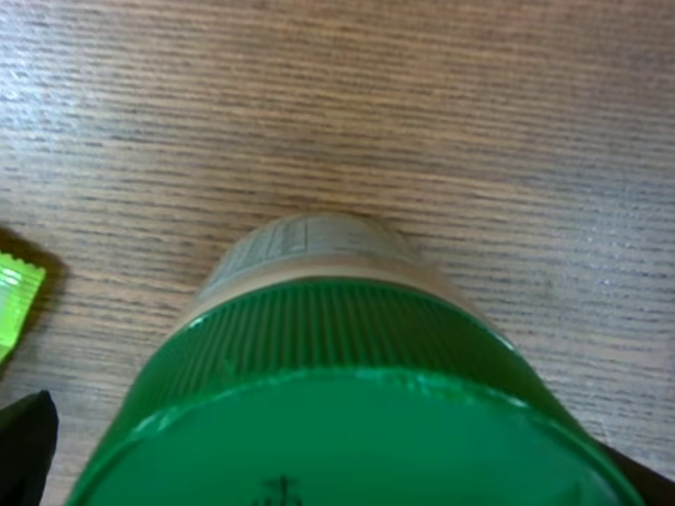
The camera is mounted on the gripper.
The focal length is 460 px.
Input: How far are the fingers' ends from the green-lidded jar seen at x=334, y=388?
Output: 60 millimetres
